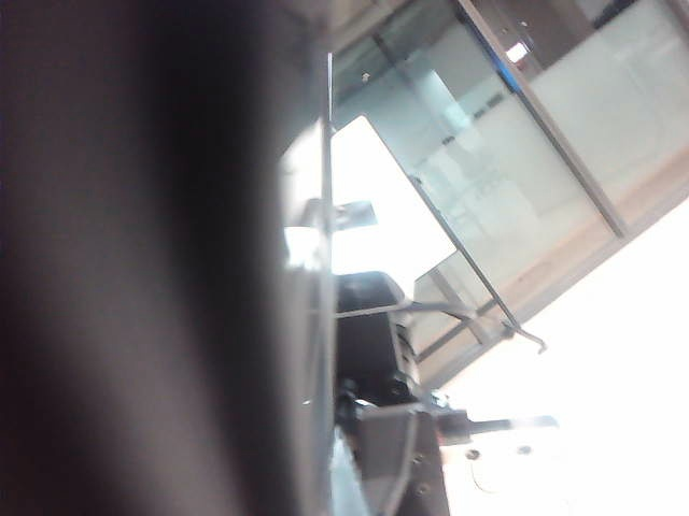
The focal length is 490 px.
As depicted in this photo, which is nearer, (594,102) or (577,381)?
(577,381)

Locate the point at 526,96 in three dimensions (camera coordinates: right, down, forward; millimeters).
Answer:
(1050, -956, 2930)

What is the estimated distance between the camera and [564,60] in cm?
292.0

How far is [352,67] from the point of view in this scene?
3.015m

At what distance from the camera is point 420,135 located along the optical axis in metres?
3.012

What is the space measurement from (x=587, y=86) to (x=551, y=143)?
38.3 centimetres

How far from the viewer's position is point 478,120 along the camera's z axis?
2987 millimetres

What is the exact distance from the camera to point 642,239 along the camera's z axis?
9.579 ft

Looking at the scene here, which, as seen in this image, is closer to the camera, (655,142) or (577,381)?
(577,381)

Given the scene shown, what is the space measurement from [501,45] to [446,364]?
6.327 ft

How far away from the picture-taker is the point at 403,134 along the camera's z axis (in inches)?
118.78

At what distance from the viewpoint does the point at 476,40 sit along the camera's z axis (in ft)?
9.687

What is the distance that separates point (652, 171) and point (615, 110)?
0.431 metres

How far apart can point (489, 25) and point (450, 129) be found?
0.645 meters

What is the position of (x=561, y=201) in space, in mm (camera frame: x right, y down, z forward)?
(1282, -334, 2991)

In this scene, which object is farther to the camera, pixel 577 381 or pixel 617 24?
pixel 617 24

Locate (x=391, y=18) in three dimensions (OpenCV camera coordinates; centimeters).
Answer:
(24.6, -144.4, 298.4)

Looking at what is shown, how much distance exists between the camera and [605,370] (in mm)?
2323

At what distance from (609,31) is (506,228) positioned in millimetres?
1289

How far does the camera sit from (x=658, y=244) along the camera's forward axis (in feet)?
9.185

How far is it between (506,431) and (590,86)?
10.557 ft
